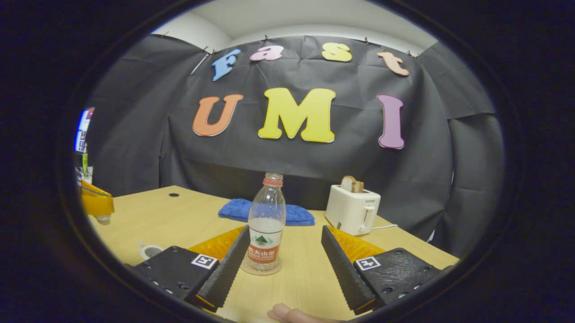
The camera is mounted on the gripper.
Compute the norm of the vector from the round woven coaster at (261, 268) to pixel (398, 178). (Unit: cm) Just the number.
69.1
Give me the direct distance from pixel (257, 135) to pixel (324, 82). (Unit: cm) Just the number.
48.2
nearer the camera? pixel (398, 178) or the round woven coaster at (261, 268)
round woven coaster at (261, 268)
